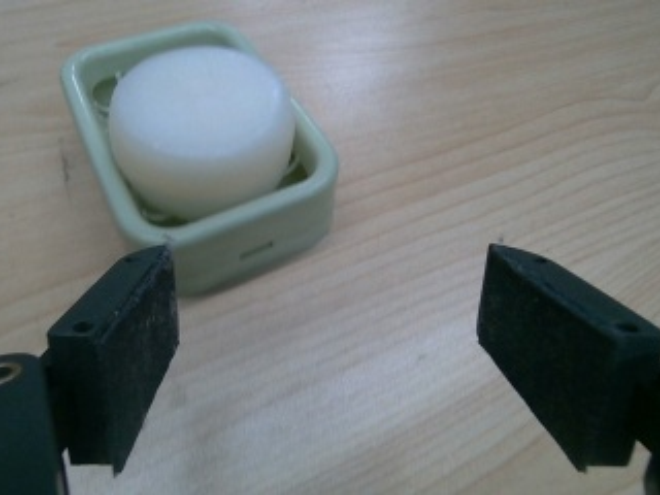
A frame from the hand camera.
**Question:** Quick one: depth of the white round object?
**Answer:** 14.7cm

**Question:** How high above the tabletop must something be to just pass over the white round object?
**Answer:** 5.3cm

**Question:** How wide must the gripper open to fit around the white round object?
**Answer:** 6.4cm

